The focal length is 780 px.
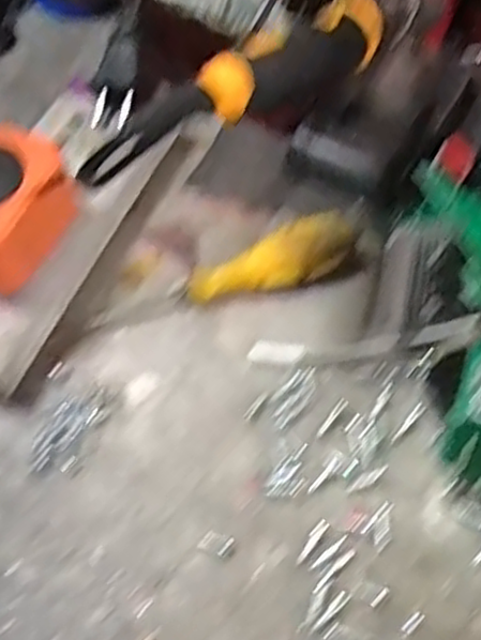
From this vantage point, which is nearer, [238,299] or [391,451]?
[391,451]

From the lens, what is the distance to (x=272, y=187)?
1.253 ft

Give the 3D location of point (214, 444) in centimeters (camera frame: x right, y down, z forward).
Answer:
(-1.0, 4.9, 30.6)

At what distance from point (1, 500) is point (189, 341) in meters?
0.10

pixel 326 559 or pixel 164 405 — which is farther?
pixel 164 405

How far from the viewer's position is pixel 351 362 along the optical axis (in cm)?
32.1

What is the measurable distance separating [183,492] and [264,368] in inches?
2.44

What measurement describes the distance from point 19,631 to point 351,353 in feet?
0.54

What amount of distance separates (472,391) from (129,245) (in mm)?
173

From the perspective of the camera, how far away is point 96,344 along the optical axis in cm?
33.7

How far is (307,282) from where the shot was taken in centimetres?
34.2

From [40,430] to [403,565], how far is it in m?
0.15

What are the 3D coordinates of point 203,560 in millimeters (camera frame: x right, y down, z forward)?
(-13, 87, 282)

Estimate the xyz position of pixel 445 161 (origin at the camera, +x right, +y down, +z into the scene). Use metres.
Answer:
(0.085, -0.066, 0.321)

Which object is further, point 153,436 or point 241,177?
point 241,177

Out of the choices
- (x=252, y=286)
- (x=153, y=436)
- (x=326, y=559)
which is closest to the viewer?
(x=326, y=559)

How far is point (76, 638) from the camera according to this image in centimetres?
26.9

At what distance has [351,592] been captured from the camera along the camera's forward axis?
0.27 meters

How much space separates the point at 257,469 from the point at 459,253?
0.384ft

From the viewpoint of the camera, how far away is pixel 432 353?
31.6 centimetres

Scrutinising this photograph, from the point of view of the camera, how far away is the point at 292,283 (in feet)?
1.12

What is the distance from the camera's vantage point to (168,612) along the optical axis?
27.2cm

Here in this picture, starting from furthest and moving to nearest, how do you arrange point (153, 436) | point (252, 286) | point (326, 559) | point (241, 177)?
point (241, 177), point (252, 286), point (153, 436), point (326, 559)
